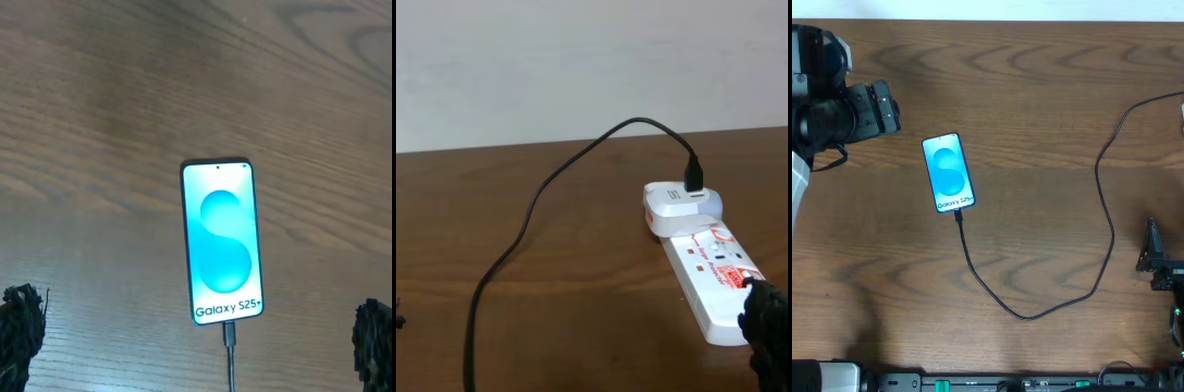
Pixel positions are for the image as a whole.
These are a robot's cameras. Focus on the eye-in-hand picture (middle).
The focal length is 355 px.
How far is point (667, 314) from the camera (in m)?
0.293
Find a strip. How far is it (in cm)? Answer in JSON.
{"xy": [708, 271], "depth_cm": 29.8}
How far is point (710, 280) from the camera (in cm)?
28.9
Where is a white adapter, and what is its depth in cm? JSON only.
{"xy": [680, 202], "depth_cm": 33.0}
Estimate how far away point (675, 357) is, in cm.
25.9
